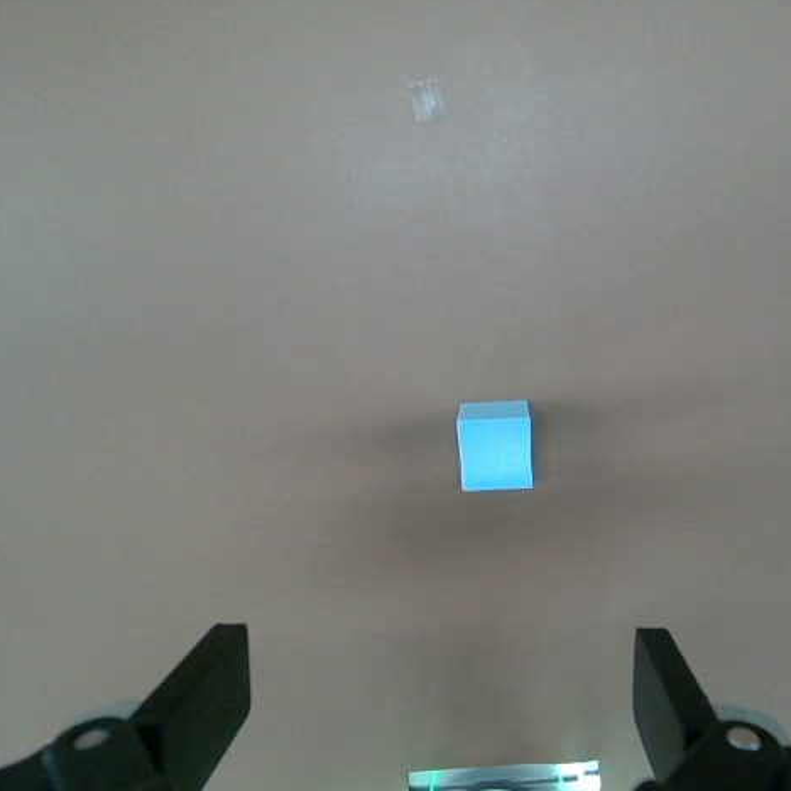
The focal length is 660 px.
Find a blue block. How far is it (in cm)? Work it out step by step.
Position in the image: (496, 445)
Edges: (459, 448), (533, 444)
Size in the image = sqrt((533 - 459)^2 + (448 - 444)^2) = 74 px
Actual size: about 6.0 cm
Depth = focal length * actual size / size in the image = 660 * 6.0 / 74 = 53.5 cm
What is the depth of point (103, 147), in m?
0.544
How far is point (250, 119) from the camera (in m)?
0.536
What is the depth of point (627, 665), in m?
0.640
